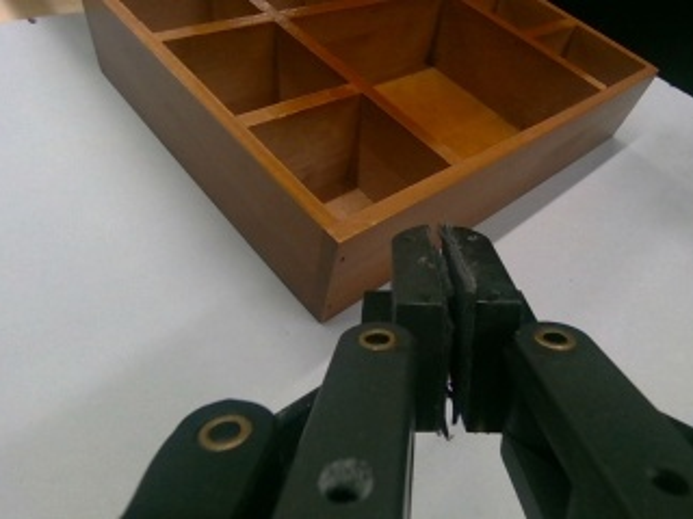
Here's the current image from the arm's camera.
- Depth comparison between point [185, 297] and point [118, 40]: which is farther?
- Point [118, 40]
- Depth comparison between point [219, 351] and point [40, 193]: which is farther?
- Point [40, 193]
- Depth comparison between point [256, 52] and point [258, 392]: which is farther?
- Point [256, 52]
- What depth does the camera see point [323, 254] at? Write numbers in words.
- One hundred fifty-seven millimetres
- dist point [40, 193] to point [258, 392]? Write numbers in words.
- One hundred thirty millimetres
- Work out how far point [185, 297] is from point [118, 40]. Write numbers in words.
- One hundred twenty-six millimetres
